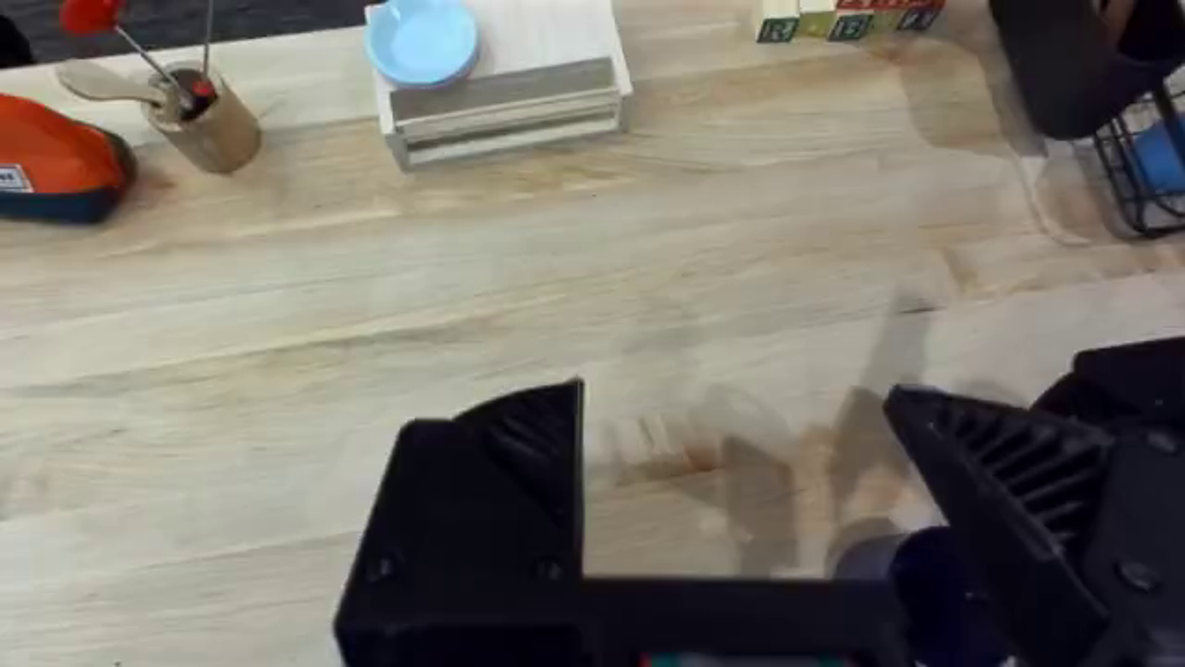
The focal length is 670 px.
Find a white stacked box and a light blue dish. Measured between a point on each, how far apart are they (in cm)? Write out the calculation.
White stacked box: at (500, 102), depth ≈ 50.9 cm
Light blue dish: at (423, 37), depth ≈ 48.8 cm
Difference in the image plane ≈ 6.7 cm
Depth difference = 50.9 - 48.8 = 2.1 cm
Total distance = sqrt(difference in the image plane^2 + depth difference^2) = sqrt(6.7^2 + 2.1^2) = 7.0 cm
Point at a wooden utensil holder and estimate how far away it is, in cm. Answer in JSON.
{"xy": [208, 126], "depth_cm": 48.3}
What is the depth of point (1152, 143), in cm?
50.0
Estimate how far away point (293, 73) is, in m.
0.556
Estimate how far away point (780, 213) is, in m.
0.528
